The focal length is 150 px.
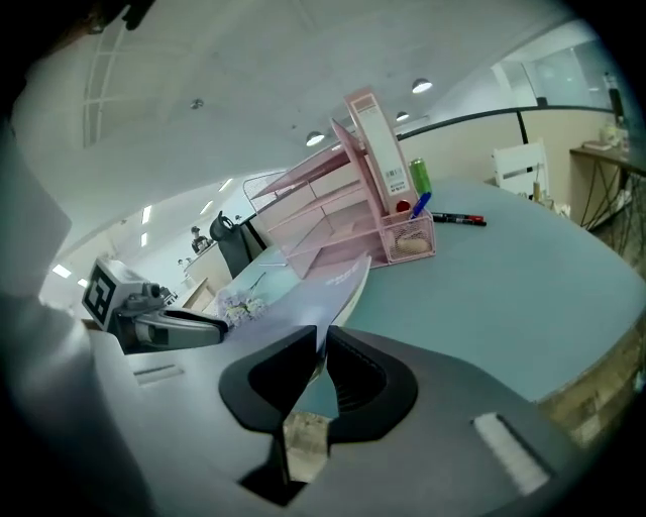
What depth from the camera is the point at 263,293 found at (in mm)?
444

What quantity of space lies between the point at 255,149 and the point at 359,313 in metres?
4.441

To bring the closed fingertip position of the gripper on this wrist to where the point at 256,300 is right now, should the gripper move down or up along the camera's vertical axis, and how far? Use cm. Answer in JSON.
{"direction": "down", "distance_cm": 6.4}

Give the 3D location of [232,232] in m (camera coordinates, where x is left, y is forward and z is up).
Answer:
(0.639, 0.952, 0.133)

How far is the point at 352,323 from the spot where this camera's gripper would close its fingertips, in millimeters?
135

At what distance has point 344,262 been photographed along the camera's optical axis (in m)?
0.382

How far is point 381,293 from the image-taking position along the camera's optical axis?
0.241 meters

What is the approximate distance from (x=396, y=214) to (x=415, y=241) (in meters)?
0.067

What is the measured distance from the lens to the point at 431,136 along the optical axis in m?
0.513

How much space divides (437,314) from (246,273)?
2.657 feet

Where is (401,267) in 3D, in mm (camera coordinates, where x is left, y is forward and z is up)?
(-145, 268, -29)

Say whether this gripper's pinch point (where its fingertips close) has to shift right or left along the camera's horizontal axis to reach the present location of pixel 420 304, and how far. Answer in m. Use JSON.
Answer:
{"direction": "right", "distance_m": 0.142}

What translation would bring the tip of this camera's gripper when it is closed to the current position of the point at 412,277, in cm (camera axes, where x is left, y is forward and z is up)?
(-15.6, 12.8, 1.0)

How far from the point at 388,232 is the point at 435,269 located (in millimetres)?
104

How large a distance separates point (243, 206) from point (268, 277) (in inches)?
212.07

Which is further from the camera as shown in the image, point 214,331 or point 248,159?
point 248,159

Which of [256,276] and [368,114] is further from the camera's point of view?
[256,276]

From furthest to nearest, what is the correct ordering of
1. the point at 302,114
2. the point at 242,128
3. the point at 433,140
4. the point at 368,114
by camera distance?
the point at 302,114 > the point at 242,128 > the point at 433,140 > the point at 368,114

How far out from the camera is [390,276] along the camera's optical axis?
26.5cm

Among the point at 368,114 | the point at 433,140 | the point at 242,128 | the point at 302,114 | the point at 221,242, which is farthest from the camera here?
the point at 302,114

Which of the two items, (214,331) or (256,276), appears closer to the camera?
(214,331)

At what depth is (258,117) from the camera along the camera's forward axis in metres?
2.903

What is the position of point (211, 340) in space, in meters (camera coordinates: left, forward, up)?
(0.125, 0.129, -0.098)

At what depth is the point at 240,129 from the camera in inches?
104.95

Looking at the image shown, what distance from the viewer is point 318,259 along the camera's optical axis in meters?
0.465

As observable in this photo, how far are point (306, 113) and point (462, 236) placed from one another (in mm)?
5299

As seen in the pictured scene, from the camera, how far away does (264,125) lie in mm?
3205
